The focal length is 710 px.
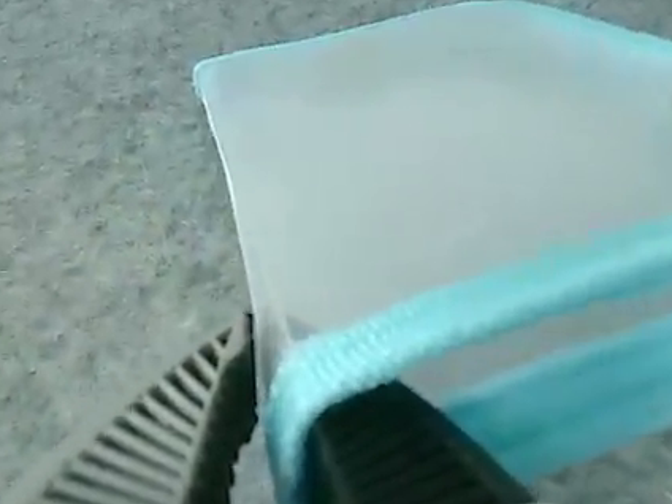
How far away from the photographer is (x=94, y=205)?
27.1 centimetres

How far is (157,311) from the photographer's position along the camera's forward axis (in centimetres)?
24.0

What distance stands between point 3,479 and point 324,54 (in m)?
0.18

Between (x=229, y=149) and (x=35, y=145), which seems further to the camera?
(x=35, y=145)

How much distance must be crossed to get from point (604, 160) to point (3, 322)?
0.671 feet

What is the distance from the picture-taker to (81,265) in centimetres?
25.6

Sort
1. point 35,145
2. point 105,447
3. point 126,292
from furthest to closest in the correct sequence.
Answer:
point 35,145 → point 126,292 → point 105,447

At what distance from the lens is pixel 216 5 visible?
328mm

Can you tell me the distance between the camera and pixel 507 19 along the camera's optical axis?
0.884ft

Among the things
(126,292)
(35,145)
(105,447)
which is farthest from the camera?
(35,145)

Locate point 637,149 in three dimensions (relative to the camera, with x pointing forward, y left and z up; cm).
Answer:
(21.9, -9.2, 3.1)

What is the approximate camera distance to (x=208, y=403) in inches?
4.06

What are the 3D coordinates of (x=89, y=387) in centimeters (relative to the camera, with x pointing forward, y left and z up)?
(22.8, 7.8, -4.3)

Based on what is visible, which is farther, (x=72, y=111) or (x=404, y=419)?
(x=72, y=111)

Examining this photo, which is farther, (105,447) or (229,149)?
(229,149)

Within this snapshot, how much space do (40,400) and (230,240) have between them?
7.9 centimetres

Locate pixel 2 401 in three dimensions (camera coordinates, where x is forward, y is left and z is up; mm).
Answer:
(230, 106, -47)

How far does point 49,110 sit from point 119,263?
9.5 centimetres

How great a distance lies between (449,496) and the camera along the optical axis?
8.6cm

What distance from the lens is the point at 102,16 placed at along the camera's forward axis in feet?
1.11

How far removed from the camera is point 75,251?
260 millimetres

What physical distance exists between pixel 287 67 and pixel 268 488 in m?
0.15
